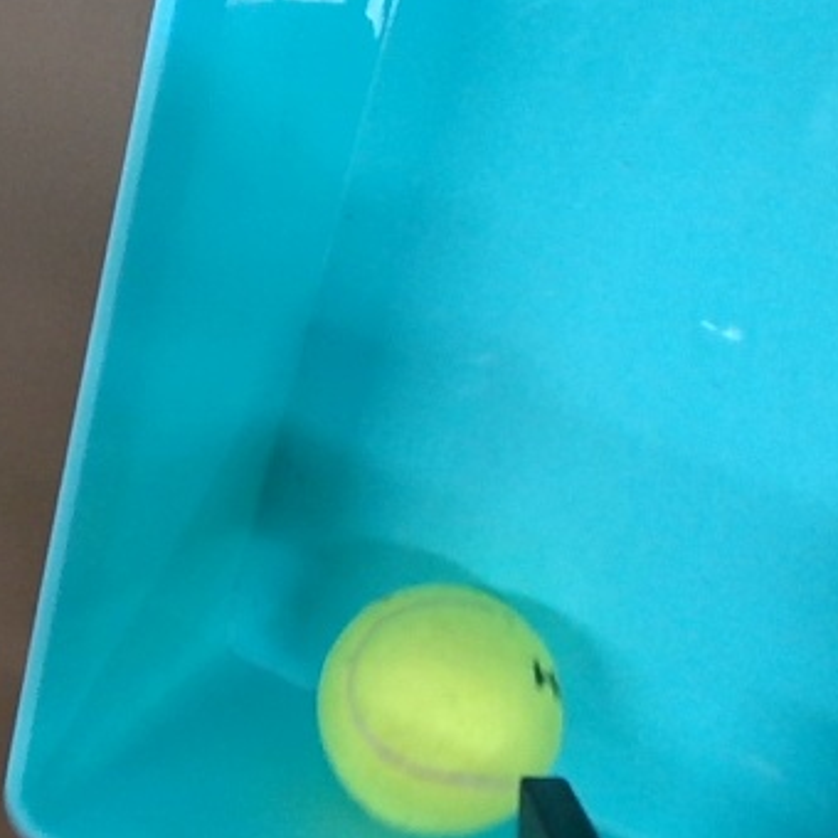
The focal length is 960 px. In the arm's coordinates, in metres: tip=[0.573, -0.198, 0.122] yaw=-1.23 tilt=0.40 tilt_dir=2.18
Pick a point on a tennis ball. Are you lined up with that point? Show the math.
Tennis ball: pixel (442, 711)
Spot straight below the gripper: (392, 615)
Gap right in the image ≈ 0.018 m
Gap up in the image ≈ -0.015 m
Image right, in the arm's axes = (cos(yaw), sin(yaw)) = (cos(-1.23), sin(-1.23)) = (0.334, -0.942)
Image up, in the arm's axes = (-sin(yaw), cos(yaw)) = (0.942, 0.334)
Move = gap right × image right + gap up × image up = 0.018 × (0.334, -0.942) + (-0.015) × (0.942, 0.334) = (-0.008, -0.022) m
Target = tip + move = (0.573, -0.198) + (-0.008, -0.022) = (0.565, -0.220) m
Length of the move = √((-0.008)² + (-0.022)²) = 0.023 m
Lined up (within 0.02 m)? 0.023 ≥ 0.02, so no
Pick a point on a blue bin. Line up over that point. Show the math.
Blue bin: pixel (602, 235)
Spot straight below the gripper: (392, 615)
Gap right in the image ≈ 0.045 m
Gap up in the image ≈ 0.093 m
Image right, in the arm's axes = (cos(yaw), sin(yaw)) = (cos(-1.23), sin(-1.23)) = (0.334, -0.942)
Image up, in the arm's axes = (-sin(yaw), cos(yaw)) = (0.942, 0.334)
Move = gap right × image right + gap up × image up = 0.045 × (0.334, -0.942) + 0.093 × (0.942, 0.334) = (0.103, -0.011) m
Target = tip + move = (0.573, -0.198) + (0.103, -0.011) = (0.676, -0.209) m
Length of the move = √(0.103² + (-0.011)²) = 0.104 m
Lined up before the move (within 0.02 m)? 0.104 ≥ 0.02, so no
